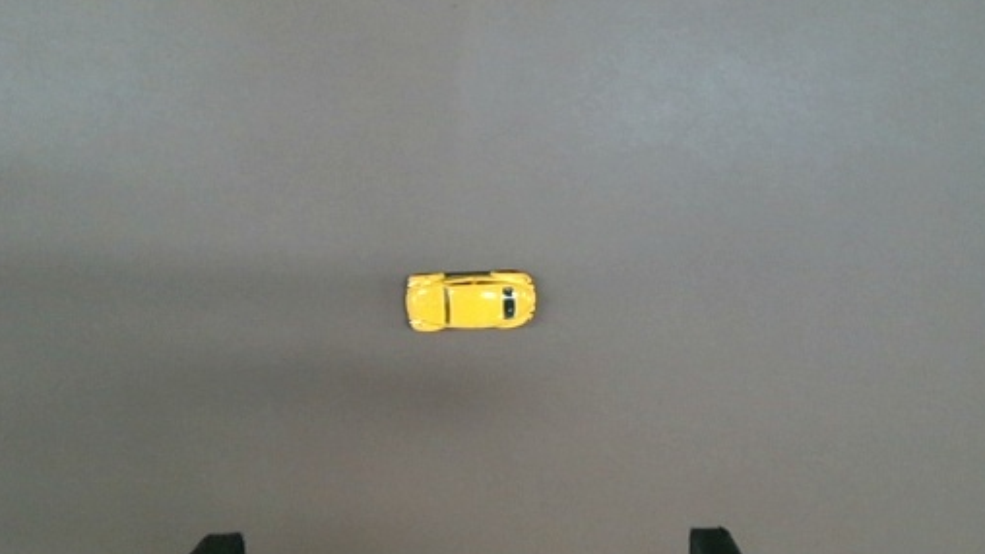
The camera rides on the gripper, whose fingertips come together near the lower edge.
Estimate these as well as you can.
Query: how much to nudge the hand left or right for the car located at (441, 299)
(in millimetres) Number only. Positive means left.
Result: 48
